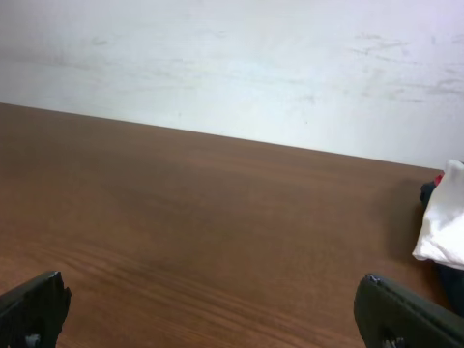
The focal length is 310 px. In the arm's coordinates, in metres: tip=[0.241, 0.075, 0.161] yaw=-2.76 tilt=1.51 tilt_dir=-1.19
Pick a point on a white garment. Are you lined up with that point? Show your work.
White garment: at (459, 232)
Going straight down, the gripper lands: below the image
Offset right in the image ≈ 0.234 m
Offset up in the image ≈ 0.168 m
Image right, in the arm's axes = (cos(yaw), sin(yaw)) = (cos(-2.76), sin(-2.76)) = (-0.928, -0.372)
Image up, in the arm's axes = (-sin(yaw), cos(yaw)) = (0.372, -0.928)
Move = offset right × image right + offset up × image up = 0.234 × (-0.928, -0.372) + 0.168 × (0.372, -0.928) = (-0.155, -0.243) m
New position = tip + move = (0.241, 0.075) + (-0.155, -0.243) = (0.086, -0.168) m
Distance to move = √((-0.155)² + (-0.243)²) = 0.288 m
Lined up (within 0.02 m)? 0.288 ≥ 0.02, so no
